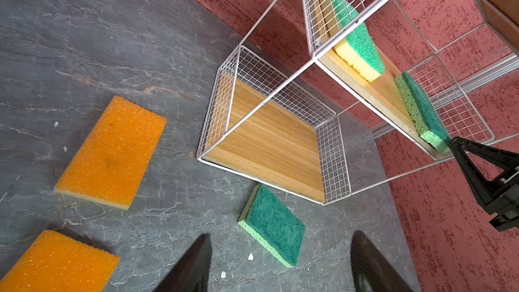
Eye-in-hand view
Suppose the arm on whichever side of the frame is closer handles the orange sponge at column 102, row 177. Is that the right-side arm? no
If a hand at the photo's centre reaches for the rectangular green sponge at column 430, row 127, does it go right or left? right
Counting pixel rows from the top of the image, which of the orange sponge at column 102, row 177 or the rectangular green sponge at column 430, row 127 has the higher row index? the orange sponge
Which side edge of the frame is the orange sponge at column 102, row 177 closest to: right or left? left
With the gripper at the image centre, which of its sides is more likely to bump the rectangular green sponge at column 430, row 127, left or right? right
